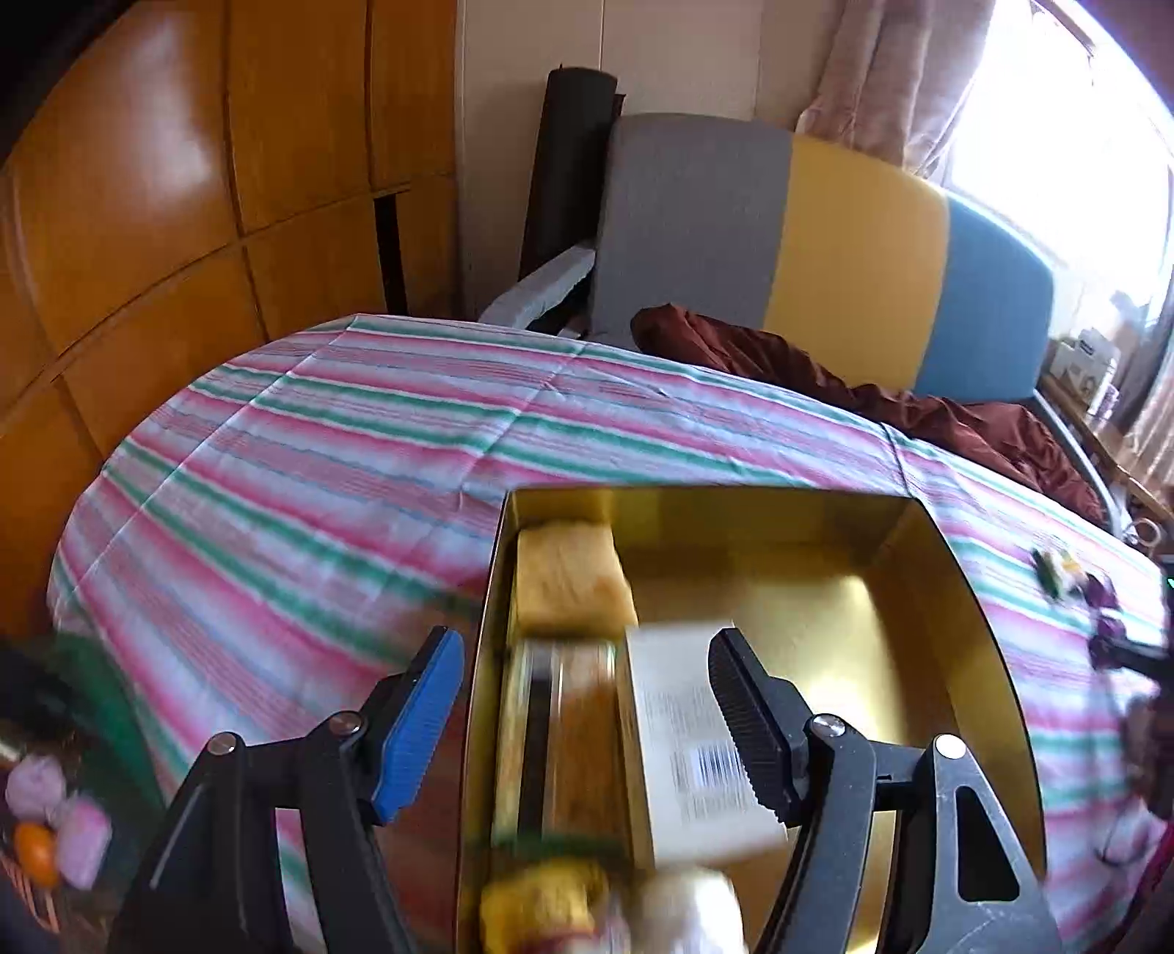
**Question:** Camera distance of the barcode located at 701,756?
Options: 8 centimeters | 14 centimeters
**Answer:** 14 centimeters

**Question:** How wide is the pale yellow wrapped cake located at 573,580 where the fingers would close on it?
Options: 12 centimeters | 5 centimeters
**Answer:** 5 centimeters

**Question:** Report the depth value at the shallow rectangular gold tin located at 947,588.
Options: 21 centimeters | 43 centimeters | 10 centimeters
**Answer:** 21 centimeters

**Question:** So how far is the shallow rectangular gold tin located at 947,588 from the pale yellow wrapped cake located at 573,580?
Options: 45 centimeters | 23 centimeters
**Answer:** 23 centimeters

